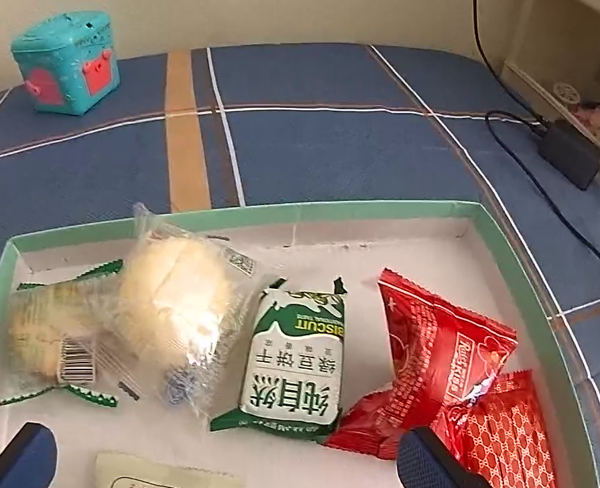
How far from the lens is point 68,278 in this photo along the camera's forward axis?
0.674 ft

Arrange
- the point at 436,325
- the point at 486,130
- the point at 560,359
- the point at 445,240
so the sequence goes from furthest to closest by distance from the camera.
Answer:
the point at 486,130, the point at 445,240, the point at 560,359, the point at 436,325

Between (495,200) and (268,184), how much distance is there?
17.8 cm

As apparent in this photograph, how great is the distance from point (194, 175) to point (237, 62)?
0.195 meters

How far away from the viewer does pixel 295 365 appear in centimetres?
16.7

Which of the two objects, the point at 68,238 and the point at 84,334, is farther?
the point at 68,238

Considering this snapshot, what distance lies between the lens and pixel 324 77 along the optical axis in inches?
15.55

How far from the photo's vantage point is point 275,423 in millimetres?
159

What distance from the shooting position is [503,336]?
17.2 centimetres

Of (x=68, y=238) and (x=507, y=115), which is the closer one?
(x=68, y=238)

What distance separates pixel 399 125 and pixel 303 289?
202mm

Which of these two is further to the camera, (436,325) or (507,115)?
(507,115)

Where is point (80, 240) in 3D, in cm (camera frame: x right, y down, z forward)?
(-11.9, -0.5, 20.4)

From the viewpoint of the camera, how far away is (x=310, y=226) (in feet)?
0.780

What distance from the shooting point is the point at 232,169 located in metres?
0.282

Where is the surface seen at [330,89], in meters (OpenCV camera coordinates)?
(0.034, -0.148, 0.378)

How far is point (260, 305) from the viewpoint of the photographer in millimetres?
183

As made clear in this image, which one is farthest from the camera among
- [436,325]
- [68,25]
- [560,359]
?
[68,25]

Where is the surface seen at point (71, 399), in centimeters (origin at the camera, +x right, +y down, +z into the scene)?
(-10.8, 7.3, 16.4)

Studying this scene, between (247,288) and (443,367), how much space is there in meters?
0.091

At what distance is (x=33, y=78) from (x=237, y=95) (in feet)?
0.628

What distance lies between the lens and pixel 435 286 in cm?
23.8
